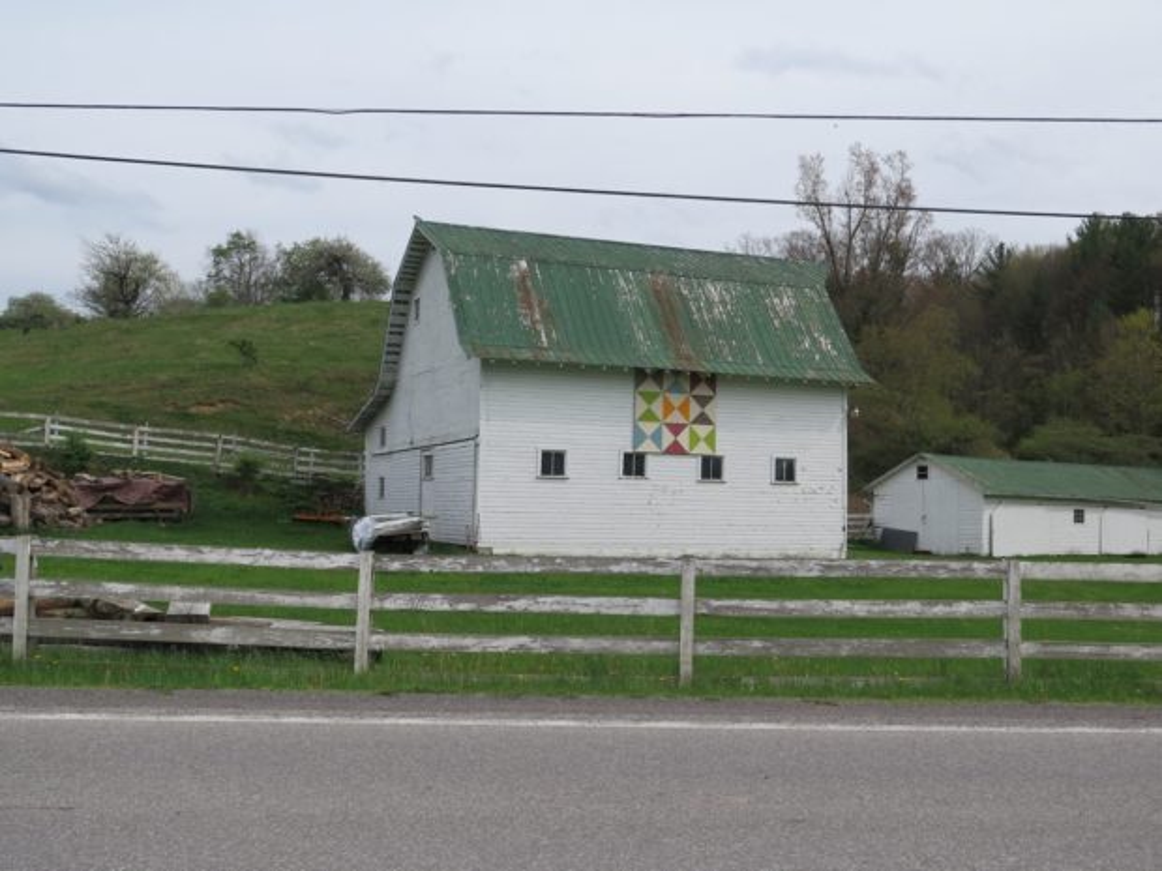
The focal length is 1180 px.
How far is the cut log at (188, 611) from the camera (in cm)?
1021.9
